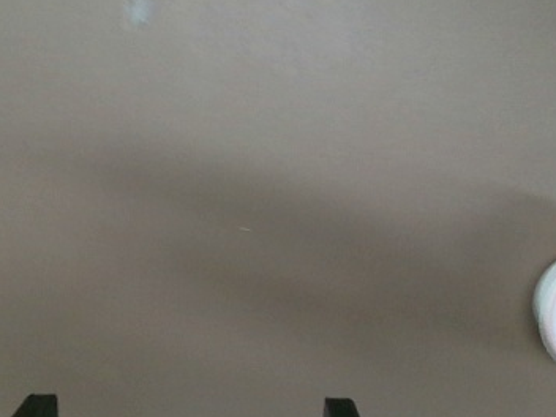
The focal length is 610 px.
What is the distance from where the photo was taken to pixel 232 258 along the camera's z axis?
1.913 ft

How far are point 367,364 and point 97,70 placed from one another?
14.93 inches

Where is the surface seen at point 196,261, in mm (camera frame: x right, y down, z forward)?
(-79, 50, 583)

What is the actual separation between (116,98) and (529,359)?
1.523 ft

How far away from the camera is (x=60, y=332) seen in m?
0.60

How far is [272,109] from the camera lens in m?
0.55

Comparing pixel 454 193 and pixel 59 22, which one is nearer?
pixel 59 22

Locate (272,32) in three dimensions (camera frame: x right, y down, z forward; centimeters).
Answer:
(-0.6, -15.4, 53.3)

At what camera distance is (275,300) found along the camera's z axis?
23.38 inches

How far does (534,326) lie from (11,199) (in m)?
0.51

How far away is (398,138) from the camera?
55.7 centimetres

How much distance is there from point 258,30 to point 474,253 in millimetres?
285

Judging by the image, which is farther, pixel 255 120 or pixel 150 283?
pixel 150 283

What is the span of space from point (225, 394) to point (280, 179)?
0.23 m

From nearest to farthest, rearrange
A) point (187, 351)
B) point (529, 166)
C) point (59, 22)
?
point (59, 22) → point (529, 166) → point (187, 351)

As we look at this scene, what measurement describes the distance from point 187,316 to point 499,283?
11.73 inches

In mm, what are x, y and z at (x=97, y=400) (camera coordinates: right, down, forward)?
(-185, 196, 616)

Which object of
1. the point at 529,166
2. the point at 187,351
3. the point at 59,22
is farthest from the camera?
the point at 187,351

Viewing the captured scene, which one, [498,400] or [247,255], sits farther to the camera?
[498,400]

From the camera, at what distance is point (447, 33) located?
1.756 ft

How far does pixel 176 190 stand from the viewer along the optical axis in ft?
1.86

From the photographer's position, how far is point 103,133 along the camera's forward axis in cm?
55.2

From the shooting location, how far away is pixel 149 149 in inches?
21.89
